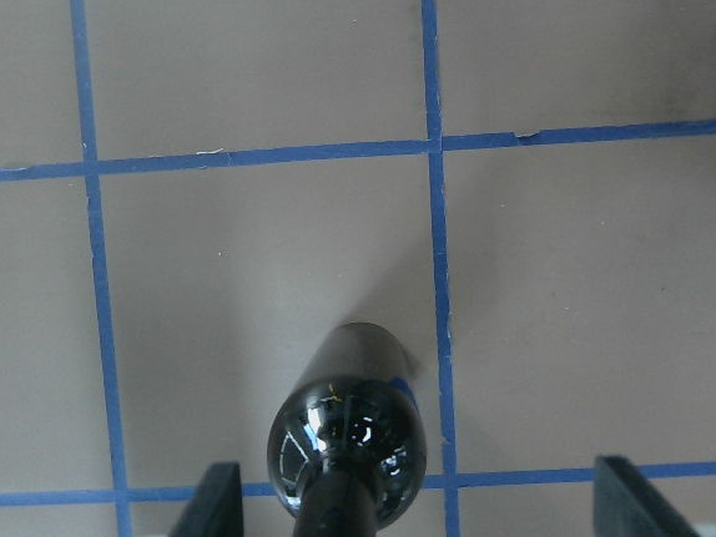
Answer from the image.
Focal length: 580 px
How far away does point <656, 155> sit from the point where this was shot? Measure in centimeters.
38.5 cm.

How far away does the bottle seen at <346, 451> sit from the point where this was shot? Measure in centimeters.
23.7 cm.

How far away does point <605, 116> sit from the point where this was shot? Measure in centimeters.
38.4 cm.

How far away does point <275, 102> sit from the point where this was shot? Measure in centimeters.
39.7 cm.

How far away does point <691, 442> sit from the point where this was shot? Measure in centimeters.
40.3 cm.

How far away does point <212, 34> sit from the point where this was shot? Measure in centimeters.
39.5 cm.

